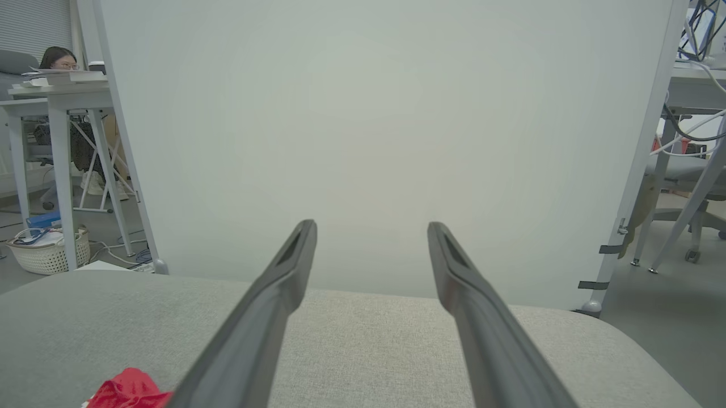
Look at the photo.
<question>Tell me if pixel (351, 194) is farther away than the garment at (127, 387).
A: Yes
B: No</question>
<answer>A</answer>
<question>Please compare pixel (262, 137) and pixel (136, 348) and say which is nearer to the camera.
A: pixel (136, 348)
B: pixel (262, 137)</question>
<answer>A</answer>
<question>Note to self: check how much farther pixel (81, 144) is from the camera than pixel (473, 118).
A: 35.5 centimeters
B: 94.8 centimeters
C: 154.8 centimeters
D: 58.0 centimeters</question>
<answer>C</answer>
